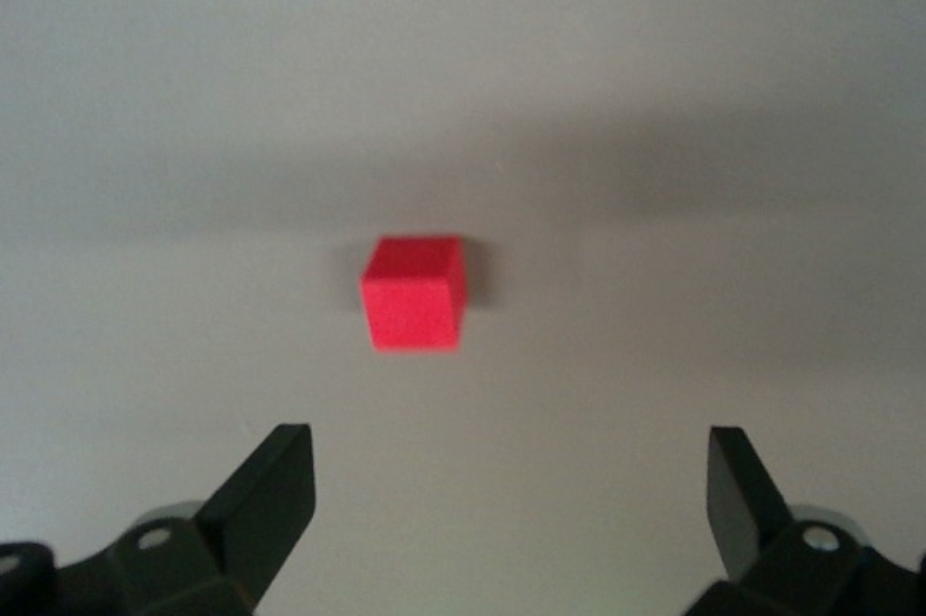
<question>The red cube: how far above or below the gripper axis, as the wrist camera sees it? Answer in a sentence.</question>
<answer>Jog 1 inch up.</answer>
<question>To grab the red cube, do I steer left or right? Tell me briefly.</question>
<answer>Left.</answer>
<question>how far do I still have to push forward to be even with the red cube
Tell me briefly.</question>
<answer>Roughly 4 inches ahead of the tips.</answer>
